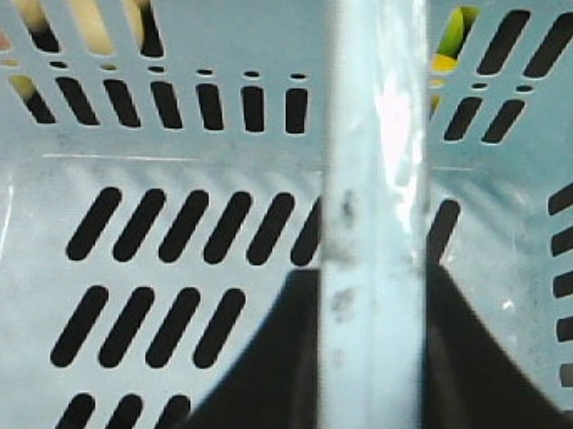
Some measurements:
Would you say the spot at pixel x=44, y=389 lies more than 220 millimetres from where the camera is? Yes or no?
yes
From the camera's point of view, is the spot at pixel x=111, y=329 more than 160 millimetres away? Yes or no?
yes
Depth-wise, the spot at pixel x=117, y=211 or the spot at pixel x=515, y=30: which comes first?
the spot at pixel x=515, y=30
